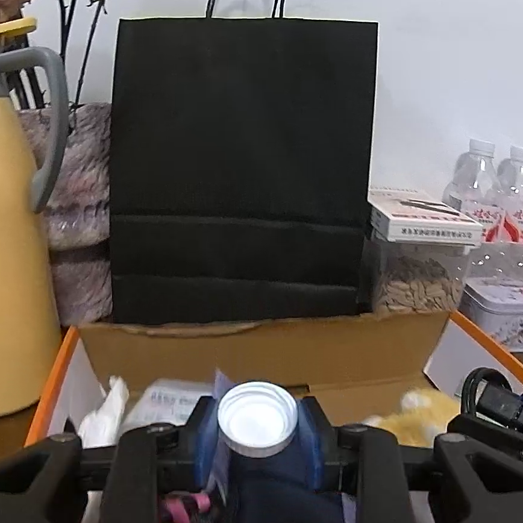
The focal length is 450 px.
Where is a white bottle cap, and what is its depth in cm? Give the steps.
Position in the image: (257, 419)
Edge pixels: (257, 381), (257, 458)
Size in the image = 458 - 381 = 77 px
Real size ~ 2.6 cm
Depth = focal length * real size / size in the image = 450 * 2.6 / 77 = 15.2 cm
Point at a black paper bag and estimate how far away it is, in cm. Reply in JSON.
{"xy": [242, 163], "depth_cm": 41.1}
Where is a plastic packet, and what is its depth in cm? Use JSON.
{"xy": [164, 404], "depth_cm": 27.6}
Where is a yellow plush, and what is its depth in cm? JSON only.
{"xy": [420, 413], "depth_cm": 25.7}
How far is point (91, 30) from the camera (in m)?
0.42
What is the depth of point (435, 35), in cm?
44.3
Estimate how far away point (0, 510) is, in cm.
6.0
